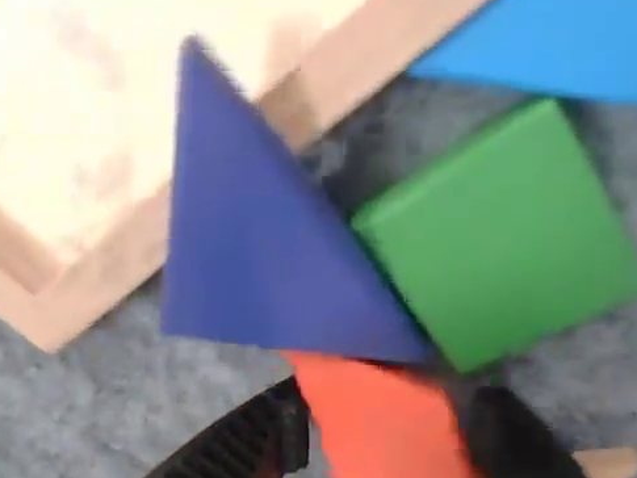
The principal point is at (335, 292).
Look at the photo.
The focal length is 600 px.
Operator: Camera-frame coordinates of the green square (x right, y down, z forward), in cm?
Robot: [2.5, -0.9, 9.1]
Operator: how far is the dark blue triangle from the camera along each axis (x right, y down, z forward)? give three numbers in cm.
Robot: [-1.0, -0.6, 7.4]
